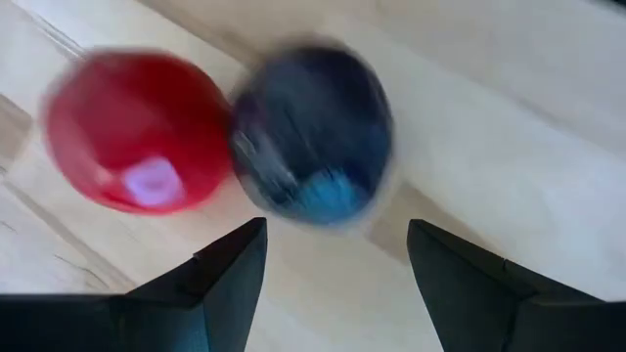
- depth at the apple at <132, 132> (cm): 10.1
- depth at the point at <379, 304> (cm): 13.8
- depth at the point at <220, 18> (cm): 15.8
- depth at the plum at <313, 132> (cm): 9.8
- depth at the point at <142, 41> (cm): 16.7
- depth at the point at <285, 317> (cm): 14.6
